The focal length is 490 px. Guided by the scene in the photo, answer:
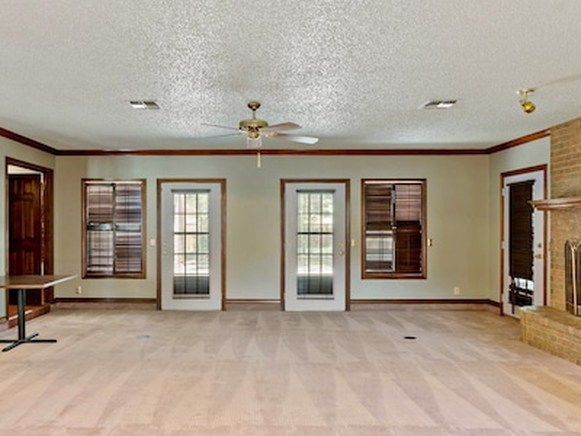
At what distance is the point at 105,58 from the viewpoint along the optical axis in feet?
11.3

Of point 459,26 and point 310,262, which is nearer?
point 459,26

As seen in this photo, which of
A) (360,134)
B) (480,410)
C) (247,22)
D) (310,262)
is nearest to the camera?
(247,22)

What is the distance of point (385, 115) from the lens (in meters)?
5.43

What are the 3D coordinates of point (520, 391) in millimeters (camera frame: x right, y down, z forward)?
(1832, 1394, 4003)

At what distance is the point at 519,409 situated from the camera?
142 inches

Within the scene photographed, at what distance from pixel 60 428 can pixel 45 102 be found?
10.2 ft

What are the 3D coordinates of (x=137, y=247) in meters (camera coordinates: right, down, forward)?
(-2.46, 0.48, 7.66)

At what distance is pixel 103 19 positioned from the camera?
281 cm

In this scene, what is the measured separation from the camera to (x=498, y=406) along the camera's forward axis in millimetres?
3659

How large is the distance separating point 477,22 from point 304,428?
2.71 metres

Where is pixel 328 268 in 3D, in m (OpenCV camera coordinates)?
(0.59, 0.80, 7.76)

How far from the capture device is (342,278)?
775cm

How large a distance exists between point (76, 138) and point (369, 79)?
4.39 metres

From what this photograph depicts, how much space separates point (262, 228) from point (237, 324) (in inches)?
69.3

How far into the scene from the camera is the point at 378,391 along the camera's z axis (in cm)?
393

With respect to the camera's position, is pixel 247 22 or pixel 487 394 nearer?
pixel 247 22

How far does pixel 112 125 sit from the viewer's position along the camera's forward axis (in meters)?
5.77

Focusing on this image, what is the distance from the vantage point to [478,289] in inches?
312

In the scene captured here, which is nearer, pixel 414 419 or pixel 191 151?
pixel 414 419

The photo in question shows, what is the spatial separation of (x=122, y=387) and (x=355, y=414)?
1.89m

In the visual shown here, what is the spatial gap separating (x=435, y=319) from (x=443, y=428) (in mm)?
4069

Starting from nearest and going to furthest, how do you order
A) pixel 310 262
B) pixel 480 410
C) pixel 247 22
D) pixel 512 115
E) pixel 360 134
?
1. pixel 247 22
2. pixel 480 410
3. pixel 512 115
4. pixel 360 134
5. pixel 310 262
